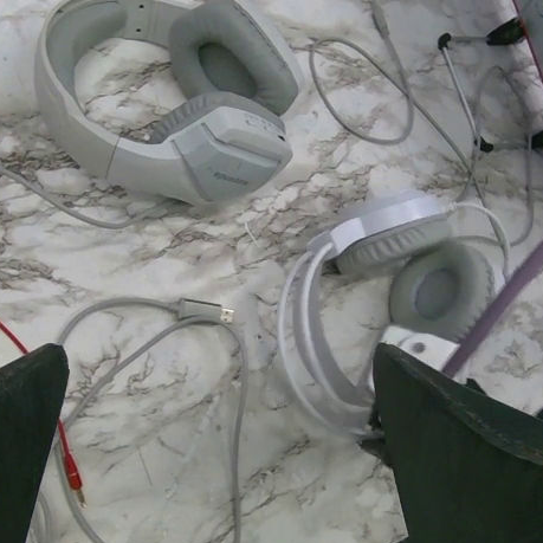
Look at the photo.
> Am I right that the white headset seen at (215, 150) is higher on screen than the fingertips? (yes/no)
Yes
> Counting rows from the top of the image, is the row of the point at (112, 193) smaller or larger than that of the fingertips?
Smaller
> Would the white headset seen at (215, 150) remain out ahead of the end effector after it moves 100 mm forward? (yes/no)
Yes
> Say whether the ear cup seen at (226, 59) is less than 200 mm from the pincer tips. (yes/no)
No
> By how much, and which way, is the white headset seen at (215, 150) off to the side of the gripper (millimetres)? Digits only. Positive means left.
11
